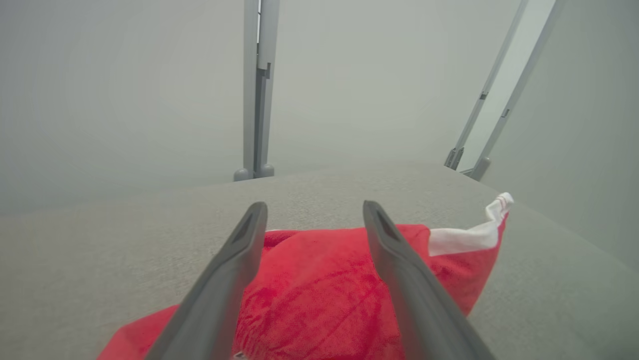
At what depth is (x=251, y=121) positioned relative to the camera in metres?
0.621

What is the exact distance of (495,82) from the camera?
1042 millimetres

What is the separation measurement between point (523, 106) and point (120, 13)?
4.214 feet

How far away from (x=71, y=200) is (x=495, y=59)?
146.9cm

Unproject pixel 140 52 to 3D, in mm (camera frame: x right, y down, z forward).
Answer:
(-326, -251, 429)

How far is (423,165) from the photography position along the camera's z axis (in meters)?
0.573

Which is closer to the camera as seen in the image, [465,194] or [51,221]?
[51,221]

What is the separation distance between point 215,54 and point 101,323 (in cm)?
50.6

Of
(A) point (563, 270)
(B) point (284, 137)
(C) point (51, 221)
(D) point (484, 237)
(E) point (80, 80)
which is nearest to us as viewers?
(D) point (484, 237)

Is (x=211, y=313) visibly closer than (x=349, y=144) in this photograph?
Yes

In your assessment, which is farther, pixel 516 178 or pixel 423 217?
pixel 516 178

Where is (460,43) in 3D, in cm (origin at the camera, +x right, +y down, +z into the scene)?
(49.5, -52.5, 85.0)

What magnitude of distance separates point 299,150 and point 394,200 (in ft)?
1.385

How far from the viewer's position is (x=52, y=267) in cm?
19.2

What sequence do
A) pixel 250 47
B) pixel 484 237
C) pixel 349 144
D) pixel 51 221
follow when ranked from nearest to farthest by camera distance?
pixel 484 237
pixel 51 221
pixel 250 47
pixel 349 144

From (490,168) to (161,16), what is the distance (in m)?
1.271

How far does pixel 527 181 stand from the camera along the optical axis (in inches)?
38.01

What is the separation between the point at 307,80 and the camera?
640 millimetres

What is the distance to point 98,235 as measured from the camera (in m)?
0.232

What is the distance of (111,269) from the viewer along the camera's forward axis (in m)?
0.200

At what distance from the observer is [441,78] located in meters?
0.900

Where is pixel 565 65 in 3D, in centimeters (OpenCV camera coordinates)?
(86.8, -44.7, 82.1)

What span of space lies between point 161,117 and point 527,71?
4.144 ft
